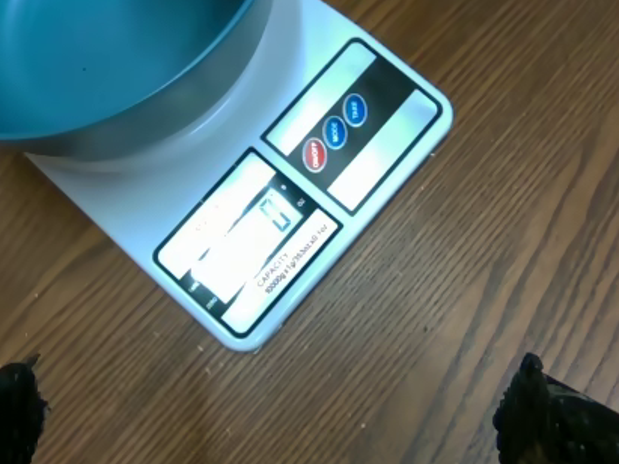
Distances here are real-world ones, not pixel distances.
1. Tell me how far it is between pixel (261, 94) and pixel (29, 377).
approximately 16.7 cm
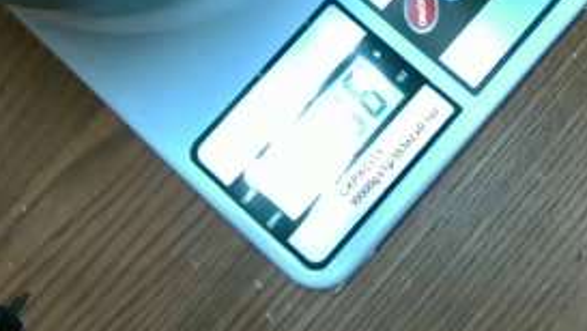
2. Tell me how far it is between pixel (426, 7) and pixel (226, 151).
approximately 7.8 cm
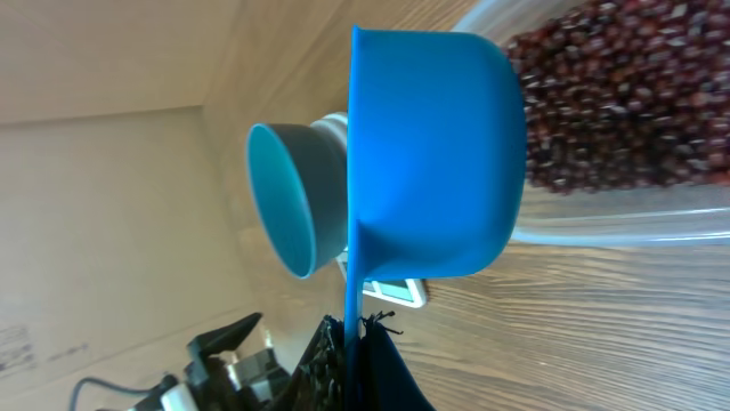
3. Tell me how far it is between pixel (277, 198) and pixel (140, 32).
approximately 41.4 cm
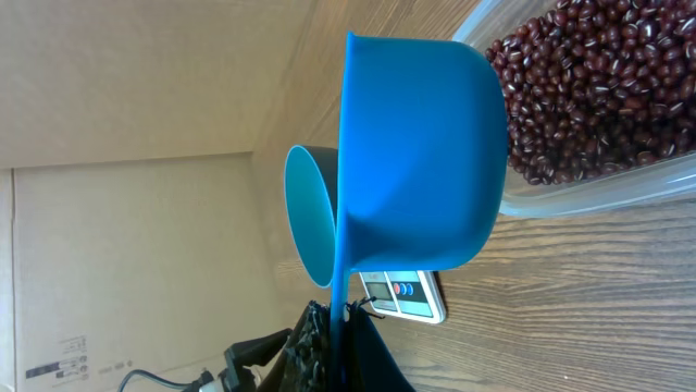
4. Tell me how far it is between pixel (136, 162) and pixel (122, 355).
approximately 53.6 cm
